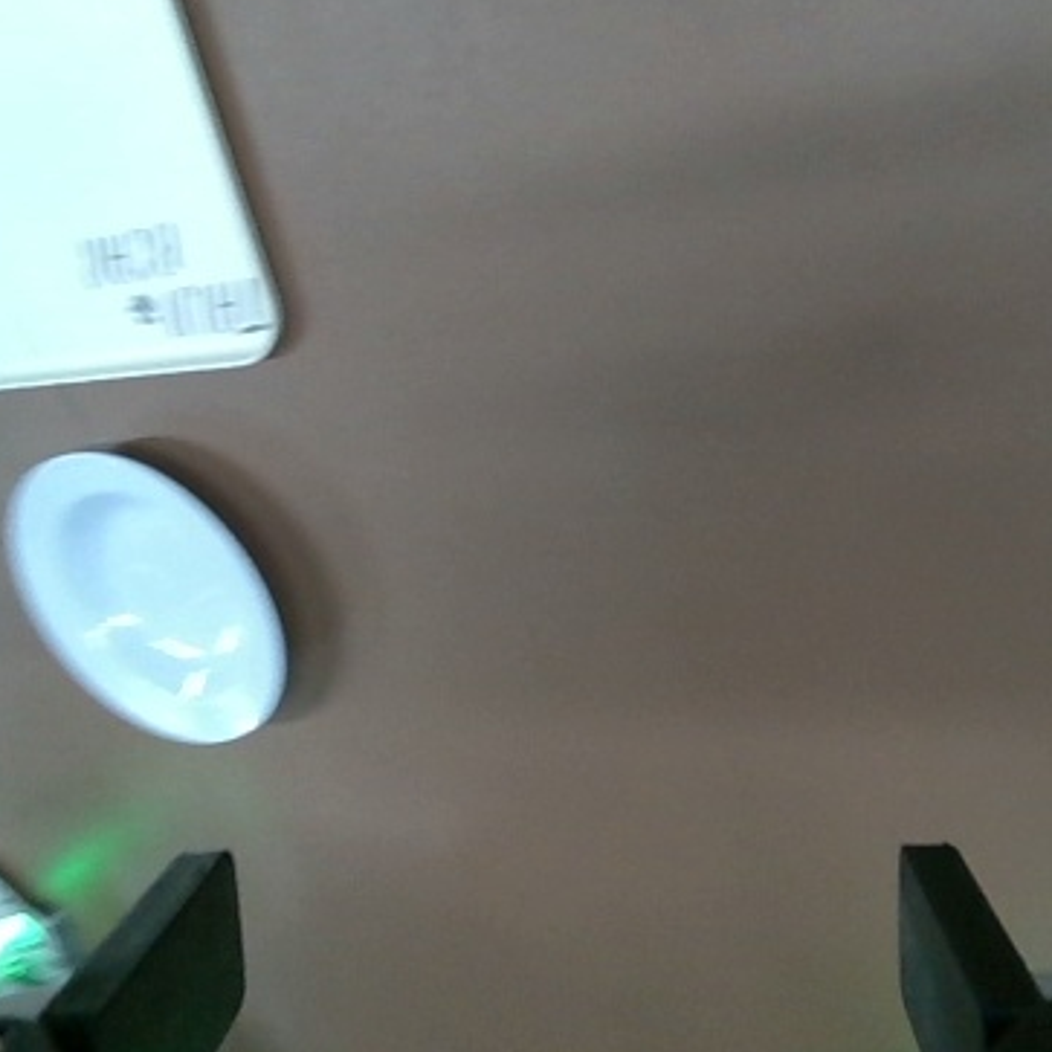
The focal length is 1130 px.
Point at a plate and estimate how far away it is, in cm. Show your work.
Position in the image: (149, 598)
Endpoints: (24, 476), (266, 718)
Size in the image = √((266 - 24)² + (718 - 476)²) = 342 px
True size ≈ 22.4 cm
Distance = focal length × true size / size in the image = 1130 × 22.4 / 342 = 74.0 cm
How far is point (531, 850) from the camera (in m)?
0.738
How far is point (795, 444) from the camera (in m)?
0.538
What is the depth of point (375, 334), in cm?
61.1
